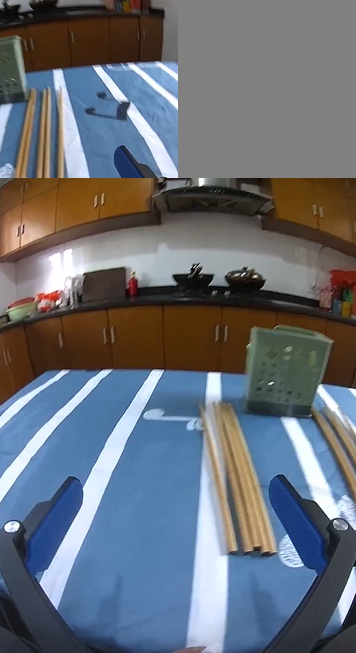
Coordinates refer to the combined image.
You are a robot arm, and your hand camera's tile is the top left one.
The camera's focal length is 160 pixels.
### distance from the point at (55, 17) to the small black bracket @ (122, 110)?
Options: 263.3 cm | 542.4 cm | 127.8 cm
127.8 cm

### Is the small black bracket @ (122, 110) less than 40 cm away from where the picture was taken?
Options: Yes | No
Yes

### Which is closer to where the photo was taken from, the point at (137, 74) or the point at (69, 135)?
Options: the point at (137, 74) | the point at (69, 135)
the point at (69, 135)

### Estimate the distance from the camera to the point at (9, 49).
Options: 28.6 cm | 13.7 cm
28.6 cm

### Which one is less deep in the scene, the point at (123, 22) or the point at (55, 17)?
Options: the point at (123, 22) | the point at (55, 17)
the point at (55, 17)

